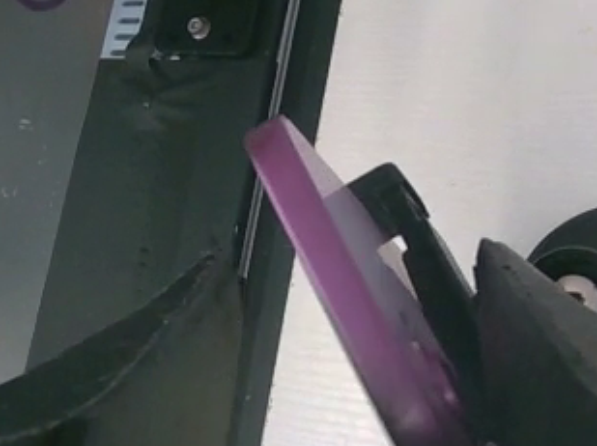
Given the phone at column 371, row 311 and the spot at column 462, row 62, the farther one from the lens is the spot at column 462, row 62.
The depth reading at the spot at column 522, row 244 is 36 cm.
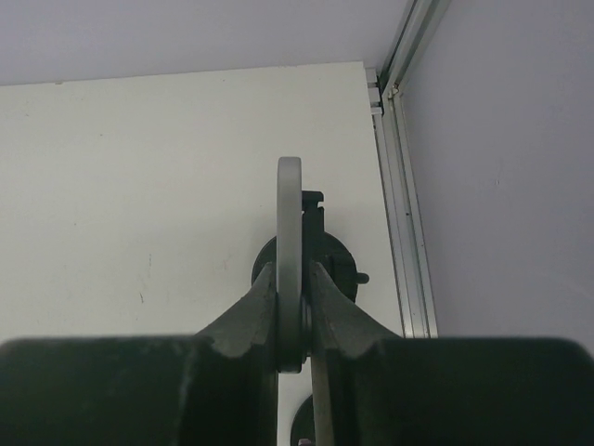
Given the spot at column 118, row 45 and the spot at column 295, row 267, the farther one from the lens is the spot at column 118, row 45.
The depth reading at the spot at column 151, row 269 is 42 cm.
